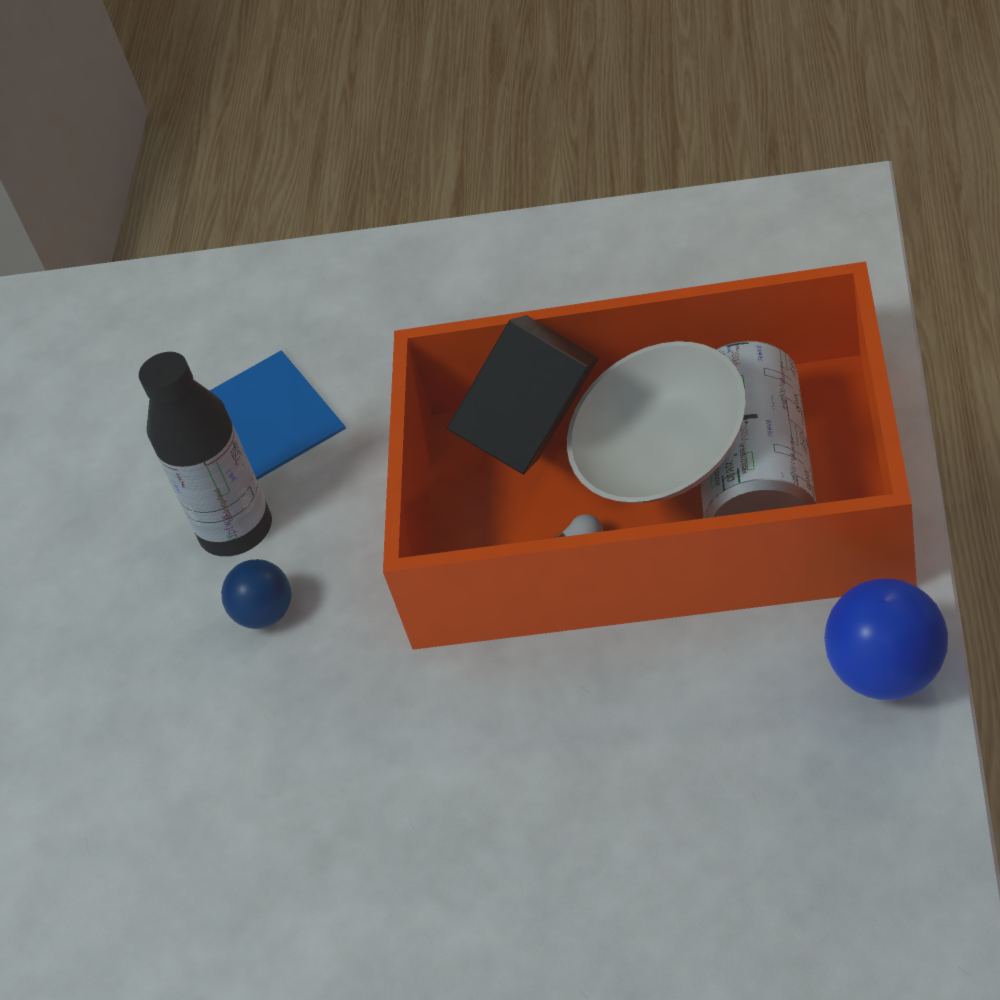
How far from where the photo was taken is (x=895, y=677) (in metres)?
1.056

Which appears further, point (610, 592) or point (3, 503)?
point (3, 503)

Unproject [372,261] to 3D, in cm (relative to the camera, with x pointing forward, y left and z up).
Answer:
(142.9, 9.2, 17.3)

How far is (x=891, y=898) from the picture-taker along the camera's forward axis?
1017 mm

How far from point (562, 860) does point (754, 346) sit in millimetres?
340

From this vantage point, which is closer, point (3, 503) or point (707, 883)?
point (707, 883)

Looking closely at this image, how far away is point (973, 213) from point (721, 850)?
5.669ft

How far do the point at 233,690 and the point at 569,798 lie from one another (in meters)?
0.228

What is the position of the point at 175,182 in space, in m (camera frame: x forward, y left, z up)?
(2.994, 0.492, 0.482)

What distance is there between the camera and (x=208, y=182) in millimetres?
2978

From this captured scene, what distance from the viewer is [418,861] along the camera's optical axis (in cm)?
108.8

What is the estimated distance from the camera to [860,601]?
106.5 cm

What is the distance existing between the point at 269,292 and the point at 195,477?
0.260 meters

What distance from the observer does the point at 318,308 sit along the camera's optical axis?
4.617ft

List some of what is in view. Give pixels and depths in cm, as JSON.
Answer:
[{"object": "bottle", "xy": [203, 458], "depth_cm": 120.0}, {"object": "box", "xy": [522, 393], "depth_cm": 115.7}]

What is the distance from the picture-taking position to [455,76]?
119.34 inches

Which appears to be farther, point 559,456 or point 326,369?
point 326,369

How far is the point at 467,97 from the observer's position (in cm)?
299.0
